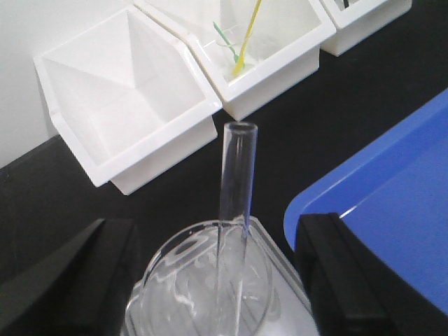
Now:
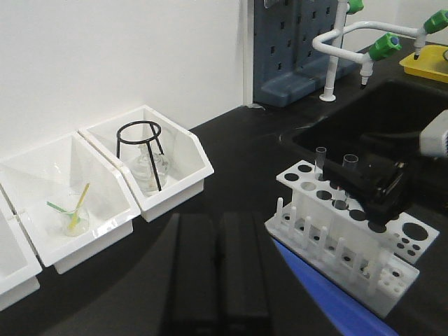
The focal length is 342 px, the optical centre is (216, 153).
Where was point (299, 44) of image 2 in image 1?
out of view
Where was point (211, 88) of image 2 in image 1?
out of view
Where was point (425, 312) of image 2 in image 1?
out of view
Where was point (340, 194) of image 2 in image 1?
out of view
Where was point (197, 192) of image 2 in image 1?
[402, 11]
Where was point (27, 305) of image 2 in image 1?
[206, 155]
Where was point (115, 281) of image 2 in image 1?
[311, 124]
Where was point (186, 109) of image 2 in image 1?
out of view
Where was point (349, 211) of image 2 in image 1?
out of view
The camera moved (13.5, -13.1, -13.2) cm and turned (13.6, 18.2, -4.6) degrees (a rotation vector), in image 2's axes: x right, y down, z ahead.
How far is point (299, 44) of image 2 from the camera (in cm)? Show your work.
Same point in image 1: out of view, so can't triangulate
Estimated depth ≈ 101.4 cm
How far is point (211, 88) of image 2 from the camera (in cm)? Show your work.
Same point in image 1: out of view, so can't triangulate
Estimated depth ≈ 89.1 cm
